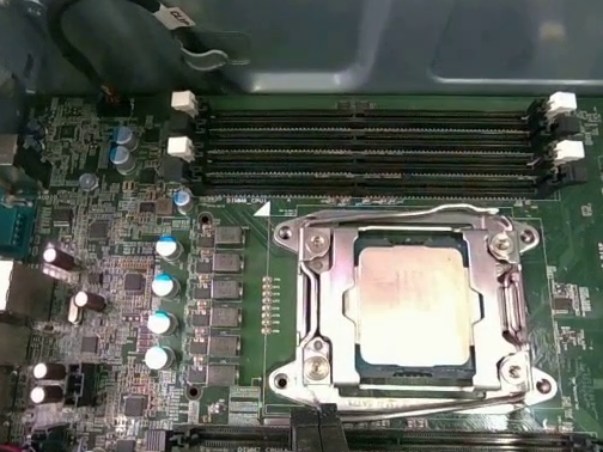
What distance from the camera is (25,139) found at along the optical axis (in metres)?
0.19

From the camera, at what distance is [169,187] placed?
0.19 meters

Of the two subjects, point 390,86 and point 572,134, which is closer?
point 572,134

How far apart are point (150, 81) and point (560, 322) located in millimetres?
188

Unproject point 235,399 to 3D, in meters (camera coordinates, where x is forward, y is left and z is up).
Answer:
(0.168, 0.024, -0.063)

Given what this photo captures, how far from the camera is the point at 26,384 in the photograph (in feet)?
0.55

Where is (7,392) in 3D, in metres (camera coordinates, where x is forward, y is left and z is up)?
(0.164, 0.106, -0.060)

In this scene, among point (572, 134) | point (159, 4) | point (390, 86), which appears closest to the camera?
point (159, 4)

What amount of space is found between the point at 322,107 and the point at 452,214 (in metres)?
0.07

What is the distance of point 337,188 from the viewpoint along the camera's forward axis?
0.623 ft

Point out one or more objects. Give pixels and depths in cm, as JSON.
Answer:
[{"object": "silvery cpu cover", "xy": [327, 311], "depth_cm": 17.2}]

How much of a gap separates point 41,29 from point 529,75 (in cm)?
18.6

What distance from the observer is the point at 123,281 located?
0.18 m

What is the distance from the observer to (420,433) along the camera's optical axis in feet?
0.54

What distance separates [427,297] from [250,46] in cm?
11.5

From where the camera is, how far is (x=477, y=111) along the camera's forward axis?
19.9 centimetres

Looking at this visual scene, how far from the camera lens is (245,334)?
0.17 meters
